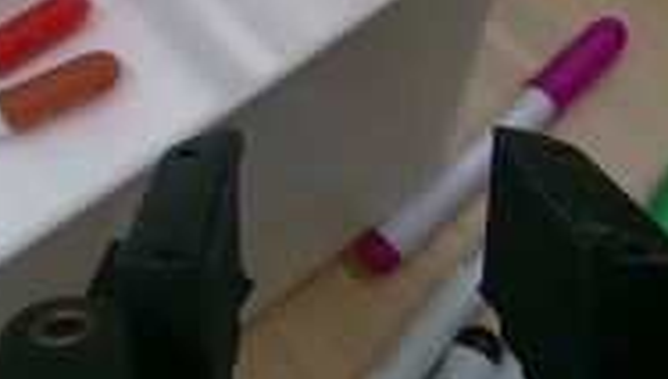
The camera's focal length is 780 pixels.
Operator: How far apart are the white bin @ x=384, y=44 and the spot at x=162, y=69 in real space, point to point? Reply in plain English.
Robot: Roughly 16.9 cm in a straight line.
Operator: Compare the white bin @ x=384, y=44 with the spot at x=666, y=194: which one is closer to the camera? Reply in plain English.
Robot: Looks like the white bin @ x=384, y=44.
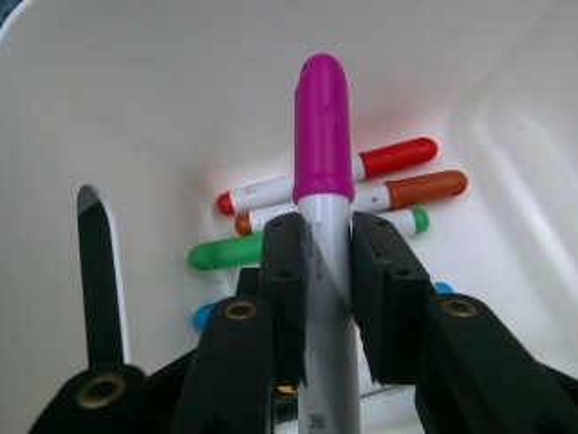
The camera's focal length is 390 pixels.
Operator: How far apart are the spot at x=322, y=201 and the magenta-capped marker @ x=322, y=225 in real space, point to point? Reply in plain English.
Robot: Roughly 0.6 cm in a straight line.
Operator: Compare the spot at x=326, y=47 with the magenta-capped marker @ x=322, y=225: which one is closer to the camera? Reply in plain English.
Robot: Looks like the magenta-capped marker @ x=322, y=225.
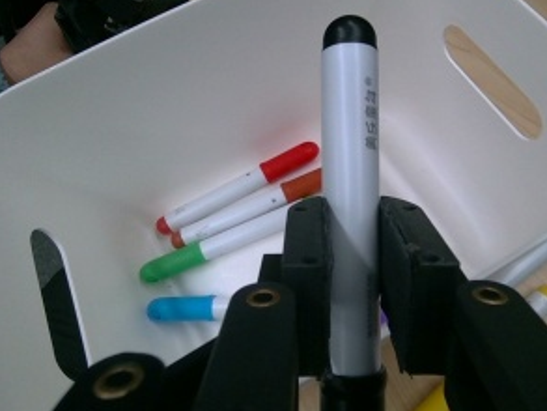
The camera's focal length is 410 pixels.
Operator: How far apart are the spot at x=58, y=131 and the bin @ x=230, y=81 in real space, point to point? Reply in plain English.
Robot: Roughly 9.9 cm in a straight line.
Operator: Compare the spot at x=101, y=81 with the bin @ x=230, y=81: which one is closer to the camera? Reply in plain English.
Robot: Looks like the spot at x=101, y=81.
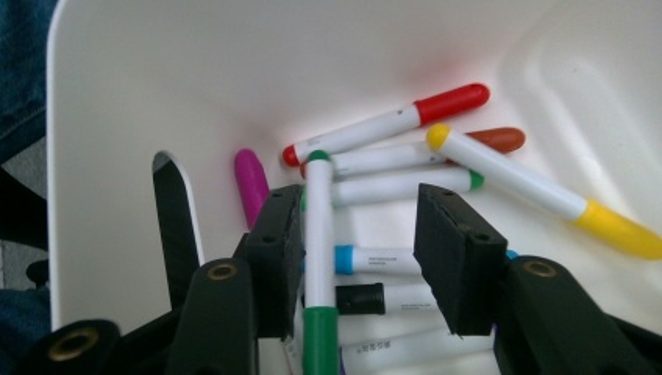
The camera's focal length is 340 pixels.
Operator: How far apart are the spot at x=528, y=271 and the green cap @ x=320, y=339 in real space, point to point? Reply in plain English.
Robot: Roughly 9.5 cm in a straight line.
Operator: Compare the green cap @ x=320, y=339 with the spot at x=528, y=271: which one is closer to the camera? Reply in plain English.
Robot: Looks like the spot at x=528, y=271.
